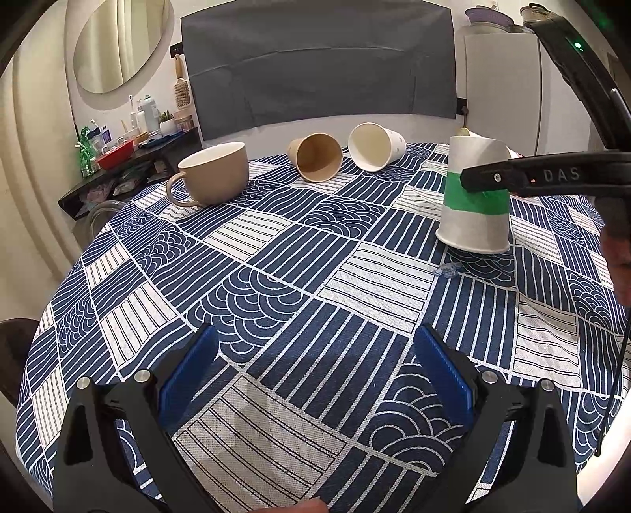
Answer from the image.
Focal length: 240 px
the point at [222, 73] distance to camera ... 69.9 centimeters
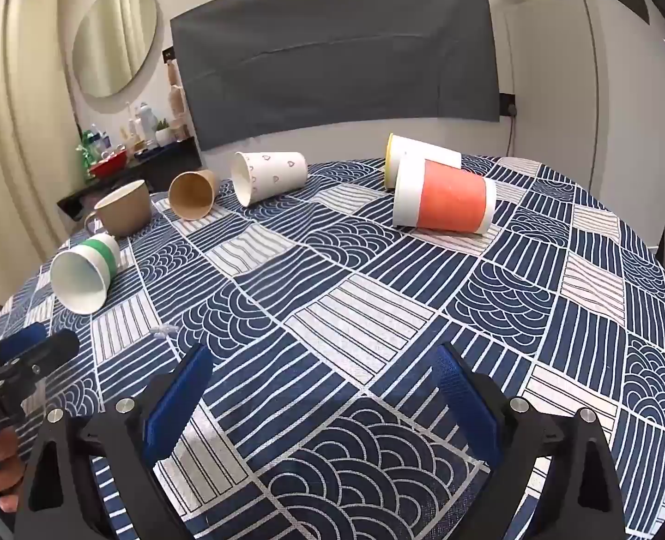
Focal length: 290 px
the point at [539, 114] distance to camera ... 62.7 centimeters
